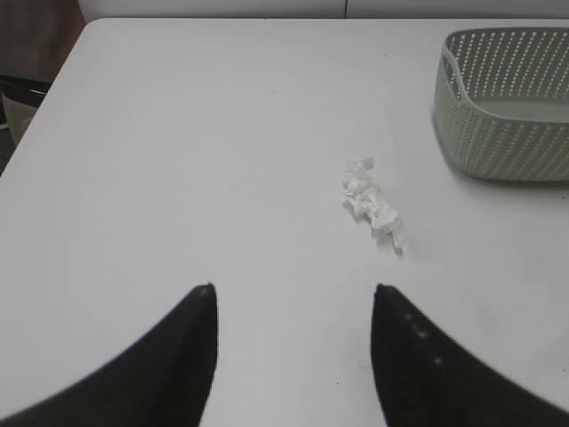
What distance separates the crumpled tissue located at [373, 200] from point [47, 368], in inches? About 11.4 in apart.
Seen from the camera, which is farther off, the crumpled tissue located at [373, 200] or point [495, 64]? That's point [495, 64].
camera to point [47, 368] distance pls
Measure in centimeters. Roughly 32.4 cm.
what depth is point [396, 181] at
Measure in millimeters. The camera is 426 mm from point [396, 181].
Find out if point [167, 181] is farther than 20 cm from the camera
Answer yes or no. yes
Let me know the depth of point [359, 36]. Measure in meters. The depth is 0.600 m.
